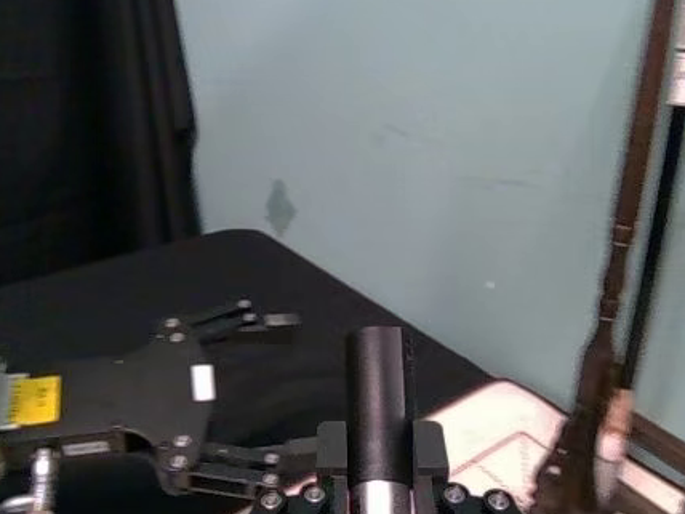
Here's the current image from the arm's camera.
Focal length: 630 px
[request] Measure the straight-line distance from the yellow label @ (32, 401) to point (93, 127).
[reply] About 65.2 cm apart.
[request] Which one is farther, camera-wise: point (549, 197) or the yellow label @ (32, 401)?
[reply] The more distant is point (549, 197).
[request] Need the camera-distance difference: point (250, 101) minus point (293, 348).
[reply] About 17.1 cm further away.
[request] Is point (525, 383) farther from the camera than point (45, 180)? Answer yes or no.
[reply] No
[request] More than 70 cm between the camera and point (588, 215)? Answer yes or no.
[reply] No
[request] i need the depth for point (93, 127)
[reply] Around 85.7 cm.
